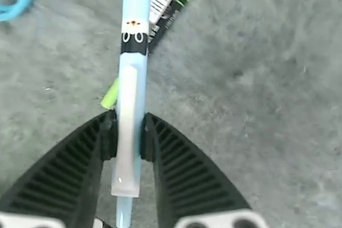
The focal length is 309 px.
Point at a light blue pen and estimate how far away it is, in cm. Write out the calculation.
Location: (138, 11)
Edges: (119, 67), (146, 68)
Size in the image = sqrt((146 - 119)^2 + (68 - 67)^2) = 27 px
True size: about 1.2 cm
Depth = focal length * true size / size in the image = 309 * 1.2 / 27 = 13.7 cm
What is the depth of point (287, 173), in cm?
26.4
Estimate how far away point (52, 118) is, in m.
0.238
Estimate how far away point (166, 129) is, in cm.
12.2
